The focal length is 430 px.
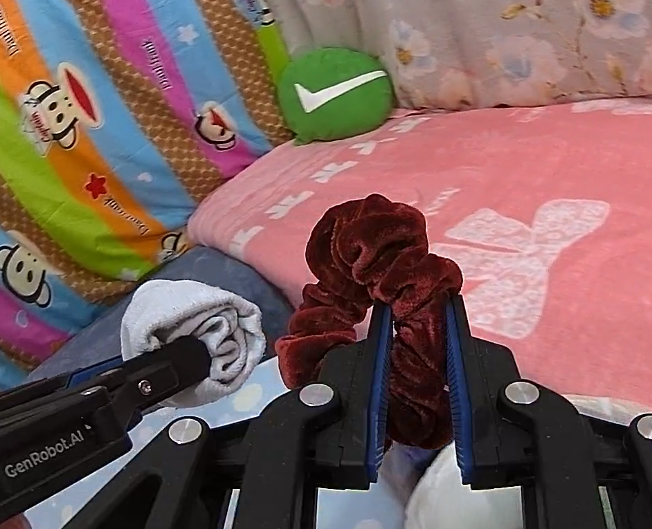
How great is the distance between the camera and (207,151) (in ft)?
3.856

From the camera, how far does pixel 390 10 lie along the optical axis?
38.84 inches

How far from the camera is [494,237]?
57.4 cm

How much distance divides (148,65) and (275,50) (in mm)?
435

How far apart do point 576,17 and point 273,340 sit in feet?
3.110

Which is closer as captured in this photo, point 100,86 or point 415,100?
point 100,86

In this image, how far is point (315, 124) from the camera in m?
1.262

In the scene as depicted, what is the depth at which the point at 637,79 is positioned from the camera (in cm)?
64.7

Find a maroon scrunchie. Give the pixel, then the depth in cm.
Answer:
(375, 267), 12.7 cm

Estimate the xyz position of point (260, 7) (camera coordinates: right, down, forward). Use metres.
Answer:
(-0.240, -0.776, 1.151)

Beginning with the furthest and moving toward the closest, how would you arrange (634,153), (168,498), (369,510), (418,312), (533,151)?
(533,151), (634,153), (369,510), (418,312), (168,498)

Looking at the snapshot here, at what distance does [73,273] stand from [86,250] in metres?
0.073

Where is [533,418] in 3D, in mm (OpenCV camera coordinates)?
(37, 30, 70)

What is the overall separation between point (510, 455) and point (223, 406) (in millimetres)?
591

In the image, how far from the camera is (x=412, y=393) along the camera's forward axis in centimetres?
12.4

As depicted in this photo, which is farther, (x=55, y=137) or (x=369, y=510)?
(x=55, y=137)

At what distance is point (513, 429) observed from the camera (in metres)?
0.073

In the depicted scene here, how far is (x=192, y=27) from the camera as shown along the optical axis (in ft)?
3.418
